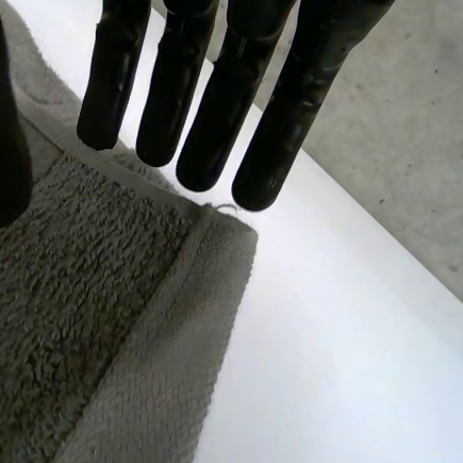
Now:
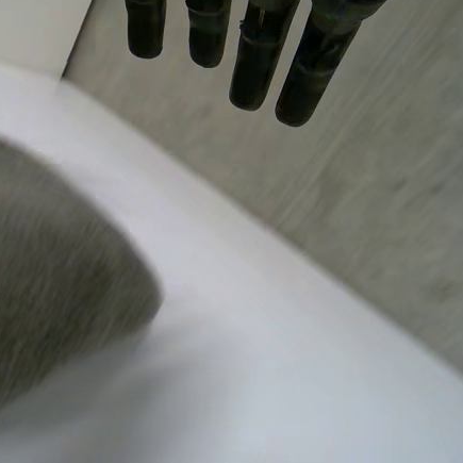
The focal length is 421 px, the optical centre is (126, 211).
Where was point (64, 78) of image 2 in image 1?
out of view
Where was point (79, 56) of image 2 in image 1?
out of view
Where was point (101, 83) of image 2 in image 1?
out of view
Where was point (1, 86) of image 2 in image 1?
out of view
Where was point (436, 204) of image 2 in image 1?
out of view
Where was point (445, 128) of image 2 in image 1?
out of view
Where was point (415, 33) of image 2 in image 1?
out of view
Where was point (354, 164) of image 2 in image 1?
out of view
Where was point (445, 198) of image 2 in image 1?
out of view
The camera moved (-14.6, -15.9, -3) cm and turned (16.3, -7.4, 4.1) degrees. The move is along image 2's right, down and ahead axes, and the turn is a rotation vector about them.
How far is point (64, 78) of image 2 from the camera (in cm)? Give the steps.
Match in image 1: out of view, so can't triangulate
Depth by eye ~ 92.3 cm
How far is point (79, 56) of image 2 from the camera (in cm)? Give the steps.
Match in image 1: out of view, so can't triangulate
Depth by eye ~ 90.3 cm
